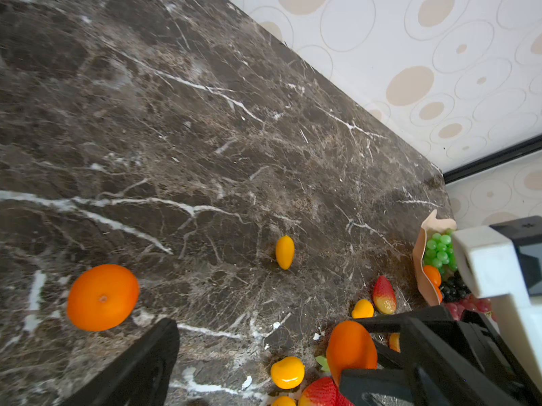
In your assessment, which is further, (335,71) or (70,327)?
(335,71)

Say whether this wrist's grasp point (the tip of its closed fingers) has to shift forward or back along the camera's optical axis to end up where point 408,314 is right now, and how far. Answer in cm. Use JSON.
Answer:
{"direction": "forward", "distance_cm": 8.0}

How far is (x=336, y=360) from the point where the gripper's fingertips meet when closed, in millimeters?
91

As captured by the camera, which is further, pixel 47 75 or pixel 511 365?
pixel 47 75

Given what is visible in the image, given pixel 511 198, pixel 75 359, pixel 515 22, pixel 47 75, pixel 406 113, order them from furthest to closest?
pixel 511 198, pixel 406 113, pixel 515 22, pixel 47 75, pixel 75 359

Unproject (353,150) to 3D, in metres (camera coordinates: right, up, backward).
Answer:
(0.180, 0.106, -0.481)

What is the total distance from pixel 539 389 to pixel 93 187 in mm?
340

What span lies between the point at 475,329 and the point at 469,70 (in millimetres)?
580

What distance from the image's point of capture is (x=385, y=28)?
0.43 metres

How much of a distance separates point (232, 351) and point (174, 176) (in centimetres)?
18.3

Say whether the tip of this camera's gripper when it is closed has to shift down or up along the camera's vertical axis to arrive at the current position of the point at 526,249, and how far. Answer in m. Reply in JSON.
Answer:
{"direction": "up", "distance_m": 0.029}

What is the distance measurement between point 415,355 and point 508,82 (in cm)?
72.2

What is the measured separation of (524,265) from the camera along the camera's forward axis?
0.343ft

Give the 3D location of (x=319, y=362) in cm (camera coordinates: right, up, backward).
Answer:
(6.0, -18.4, -27.6)

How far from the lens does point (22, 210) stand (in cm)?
19.2

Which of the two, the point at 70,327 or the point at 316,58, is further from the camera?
the point at 316,58

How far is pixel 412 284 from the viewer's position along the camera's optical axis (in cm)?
44.9

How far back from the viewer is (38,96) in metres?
0.22

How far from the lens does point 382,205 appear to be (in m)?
0.48

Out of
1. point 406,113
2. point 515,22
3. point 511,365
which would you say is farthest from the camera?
point 406,113

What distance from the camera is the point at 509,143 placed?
644mm

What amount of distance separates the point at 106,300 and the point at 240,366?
140 mm

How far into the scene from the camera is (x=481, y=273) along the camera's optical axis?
0.372ft

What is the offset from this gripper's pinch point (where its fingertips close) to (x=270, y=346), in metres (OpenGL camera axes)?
(-0.007, -0.101, -0.164)

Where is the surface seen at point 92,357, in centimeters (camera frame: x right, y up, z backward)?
(-13.6, -11.1, -18.6)

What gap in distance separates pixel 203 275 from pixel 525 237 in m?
0.25

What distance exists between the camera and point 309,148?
402 mm
